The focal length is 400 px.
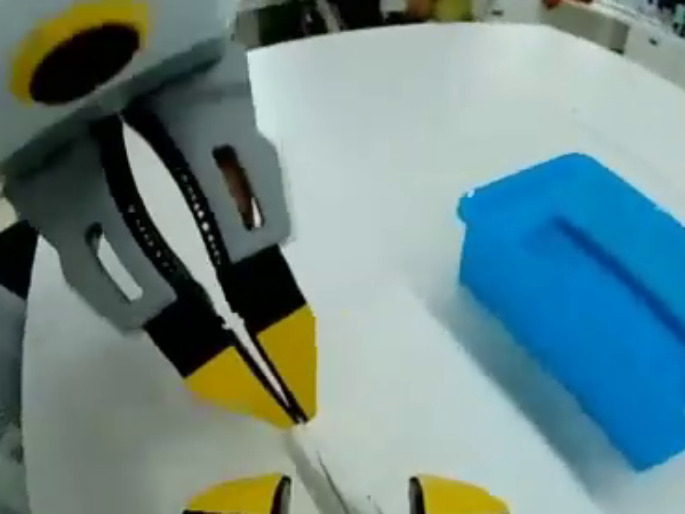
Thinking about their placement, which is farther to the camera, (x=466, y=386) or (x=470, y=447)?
(x=466, y=386)

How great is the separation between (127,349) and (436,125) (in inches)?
12.73

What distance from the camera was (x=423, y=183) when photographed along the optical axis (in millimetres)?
291

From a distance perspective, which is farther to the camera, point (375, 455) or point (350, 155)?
point (350, 155)

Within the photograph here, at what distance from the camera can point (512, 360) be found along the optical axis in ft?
0.592

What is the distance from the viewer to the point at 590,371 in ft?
0.473

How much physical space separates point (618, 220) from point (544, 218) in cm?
5.2

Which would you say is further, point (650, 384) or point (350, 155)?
point (350, 155)

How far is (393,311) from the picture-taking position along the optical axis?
0.681 feet

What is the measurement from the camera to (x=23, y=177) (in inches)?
3.40

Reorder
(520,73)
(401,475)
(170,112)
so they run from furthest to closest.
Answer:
(520,73) > (401,475) > (170,112)

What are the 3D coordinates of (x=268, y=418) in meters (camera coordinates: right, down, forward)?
(-0.027, 0.058, 0.133)

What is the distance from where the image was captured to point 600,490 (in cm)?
12.6

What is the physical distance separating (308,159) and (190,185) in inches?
8.67

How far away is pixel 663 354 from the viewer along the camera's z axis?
166 millimetres

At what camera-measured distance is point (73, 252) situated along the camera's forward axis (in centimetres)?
9.9

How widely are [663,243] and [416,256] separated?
15.9 cm

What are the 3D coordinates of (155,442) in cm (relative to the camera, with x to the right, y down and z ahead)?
(-9.1, 8.8, 16.0)

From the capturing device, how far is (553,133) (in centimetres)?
35.3

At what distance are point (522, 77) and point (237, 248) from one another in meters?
0.531

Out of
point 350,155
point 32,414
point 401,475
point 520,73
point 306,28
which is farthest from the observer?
point 306,28

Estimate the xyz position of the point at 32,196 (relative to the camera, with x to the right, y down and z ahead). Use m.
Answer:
(-0.091, -0.020, 0.089)

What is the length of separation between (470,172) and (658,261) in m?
0.162
